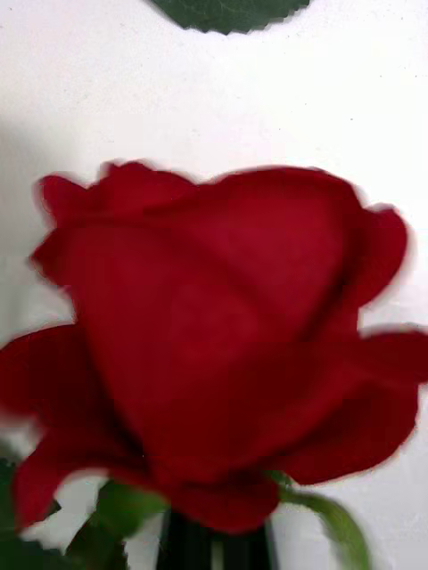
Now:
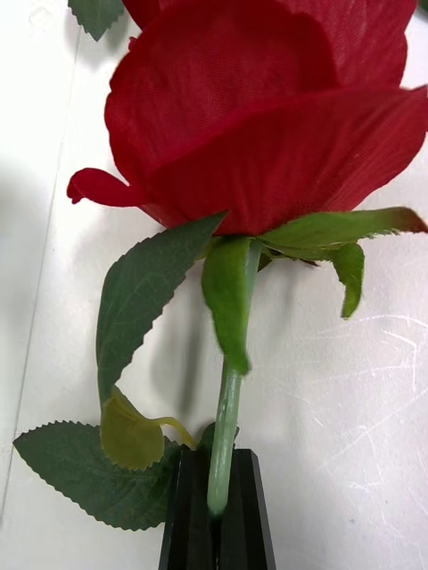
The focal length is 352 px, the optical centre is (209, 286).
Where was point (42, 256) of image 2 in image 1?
out of view
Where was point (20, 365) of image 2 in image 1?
out of view
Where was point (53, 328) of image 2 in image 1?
out of view
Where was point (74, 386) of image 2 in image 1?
out of view
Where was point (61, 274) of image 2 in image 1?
out of view
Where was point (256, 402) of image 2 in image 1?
out of view
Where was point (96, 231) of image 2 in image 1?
out of view
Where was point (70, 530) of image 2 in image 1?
out of view
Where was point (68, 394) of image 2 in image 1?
out of view
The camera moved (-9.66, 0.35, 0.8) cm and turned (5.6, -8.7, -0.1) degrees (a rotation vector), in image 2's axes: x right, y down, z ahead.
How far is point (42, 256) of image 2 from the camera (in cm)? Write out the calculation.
Same point in image 1: out of view, so can't triangulate
Depth by eye ≈ 13.3 cm
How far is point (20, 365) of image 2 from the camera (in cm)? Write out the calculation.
Same point in image 1: out of view, so can't triangulate
Depth by eye ≈ 12.7 cm
